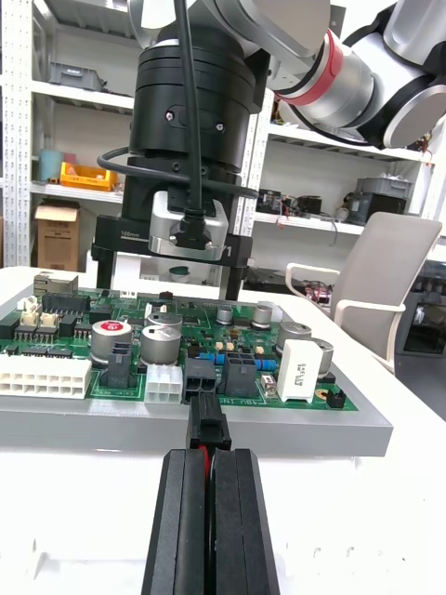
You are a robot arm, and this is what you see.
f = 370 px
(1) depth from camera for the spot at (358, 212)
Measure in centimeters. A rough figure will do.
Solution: 263
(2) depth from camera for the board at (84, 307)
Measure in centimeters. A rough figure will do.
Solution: 22
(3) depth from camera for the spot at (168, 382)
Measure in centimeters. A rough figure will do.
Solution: 14
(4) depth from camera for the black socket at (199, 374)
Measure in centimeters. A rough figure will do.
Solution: 15
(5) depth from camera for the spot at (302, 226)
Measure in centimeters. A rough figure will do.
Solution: 249
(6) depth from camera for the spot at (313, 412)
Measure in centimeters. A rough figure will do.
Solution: 15
